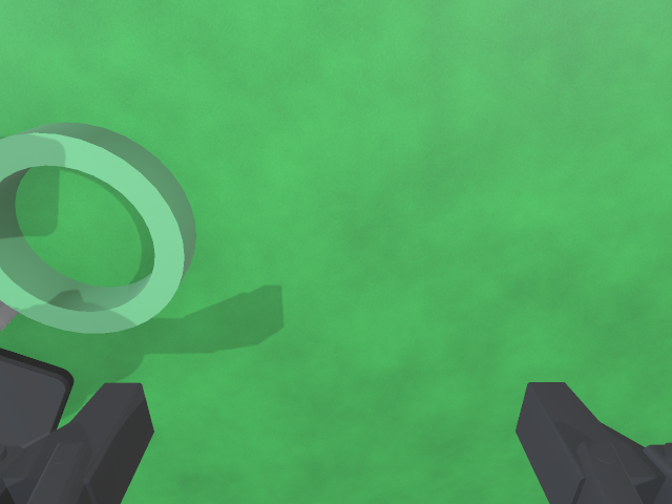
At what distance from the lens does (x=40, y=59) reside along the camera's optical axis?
7.41 inches

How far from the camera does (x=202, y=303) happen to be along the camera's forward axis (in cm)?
24.9

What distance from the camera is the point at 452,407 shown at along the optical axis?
0.297m

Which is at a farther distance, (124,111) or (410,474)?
(410,474)

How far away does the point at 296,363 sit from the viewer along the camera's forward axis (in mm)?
272

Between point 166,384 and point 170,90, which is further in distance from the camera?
point 166,384

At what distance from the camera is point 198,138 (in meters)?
0.207

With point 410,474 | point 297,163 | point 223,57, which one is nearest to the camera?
point 223,57

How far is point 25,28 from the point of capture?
0.599 feet

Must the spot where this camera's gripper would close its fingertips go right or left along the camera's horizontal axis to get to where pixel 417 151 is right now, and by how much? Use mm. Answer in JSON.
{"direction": "right", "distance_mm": 41}

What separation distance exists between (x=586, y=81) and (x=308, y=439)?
273 mm

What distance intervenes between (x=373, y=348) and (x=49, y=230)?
192 millimetres

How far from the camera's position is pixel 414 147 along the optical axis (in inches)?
8.41

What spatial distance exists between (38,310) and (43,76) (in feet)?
0.370

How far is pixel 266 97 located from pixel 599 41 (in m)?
0.154

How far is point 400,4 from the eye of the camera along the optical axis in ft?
0.608

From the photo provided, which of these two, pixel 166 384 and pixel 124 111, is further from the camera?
pixel 166 384

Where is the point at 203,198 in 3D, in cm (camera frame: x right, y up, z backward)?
(-6.8, 2.7, -22.0)

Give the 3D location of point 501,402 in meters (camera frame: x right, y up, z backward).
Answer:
(0.114, -0.104, -0.297)

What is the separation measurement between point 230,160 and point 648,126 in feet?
0.683

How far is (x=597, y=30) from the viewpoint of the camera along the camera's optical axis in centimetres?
19.4

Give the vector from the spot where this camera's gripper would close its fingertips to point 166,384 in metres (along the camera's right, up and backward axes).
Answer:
(-0.108, -0.044, -0.162)

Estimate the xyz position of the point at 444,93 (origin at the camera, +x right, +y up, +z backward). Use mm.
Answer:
(51, 74, -203)

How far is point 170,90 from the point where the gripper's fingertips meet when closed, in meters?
0.160

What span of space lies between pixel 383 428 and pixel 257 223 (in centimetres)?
17.5

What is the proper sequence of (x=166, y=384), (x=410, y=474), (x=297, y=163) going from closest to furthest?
(x=297, y=163) → (x=166, y=384) → (x=410, y=474)

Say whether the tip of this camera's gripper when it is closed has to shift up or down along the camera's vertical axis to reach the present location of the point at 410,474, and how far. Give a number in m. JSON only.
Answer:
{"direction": "down", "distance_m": 0.127}
